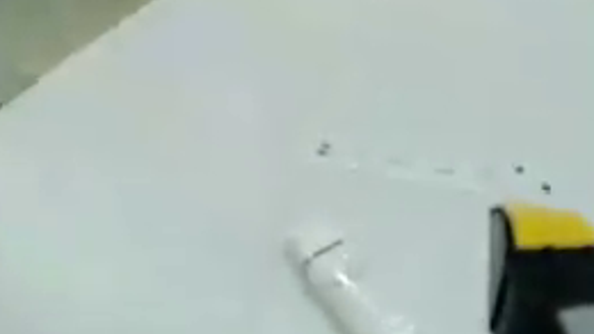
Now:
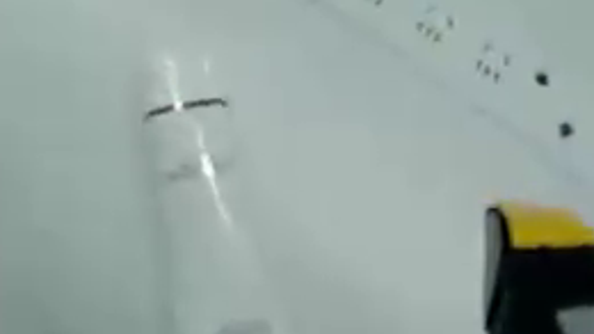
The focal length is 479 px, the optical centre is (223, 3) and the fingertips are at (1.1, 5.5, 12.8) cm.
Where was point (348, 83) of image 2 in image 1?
[410, 210]
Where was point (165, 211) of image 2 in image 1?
[335, 310]
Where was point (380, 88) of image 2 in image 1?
[430, 207]
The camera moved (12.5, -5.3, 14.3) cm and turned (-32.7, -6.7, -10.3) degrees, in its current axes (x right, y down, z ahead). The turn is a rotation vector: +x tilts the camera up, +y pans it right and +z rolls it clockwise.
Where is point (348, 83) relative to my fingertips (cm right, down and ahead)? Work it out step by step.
Same point in image 1: (410, 210)
Lens distortion: too large to triangulate
Depth ≈ 24.5 cm
Right of the camera ≈ 6.6 cm
Down from the camera ≈ 4.2 cm
From the fingertips = (right, down, depth) - fingertips = (6.6, 4.2, 24.5) - (1.1, 5.5, 12.8) = (5.5, -1.3, 11.7) cm
If I closed now, would that point be between the fingertips? no
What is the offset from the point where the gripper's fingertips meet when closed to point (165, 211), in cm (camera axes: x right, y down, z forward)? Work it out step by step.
Same point in image 1: (335, 310)
Lens distortion: too large to triangulate
Depth ≈ 21.6 cm
Right of the camera ≈ -2.8 cm
Down from the camera ≈ 10.1 cm
From the fingertips = (right, down, depth) - fingertips = (-2.8, 10.1, 21.6) - (1.1, 5.5, 12.8) = (-3.9, 4.6, 8.8) cm
If I closed now, would that point be between the fingertips? no
